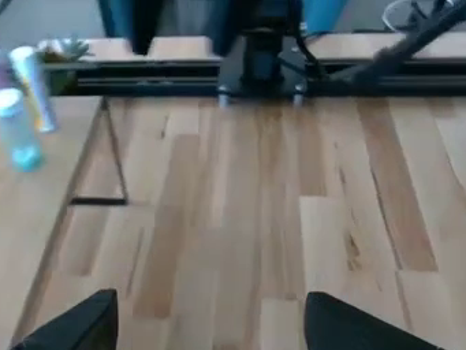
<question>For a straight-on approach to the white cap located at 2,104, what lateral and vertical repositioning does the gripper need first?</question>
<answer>142 mm to the left / 35 mm up</answer>
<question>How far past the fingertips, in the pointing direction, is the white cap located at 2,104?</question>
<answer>243 mm</answer>
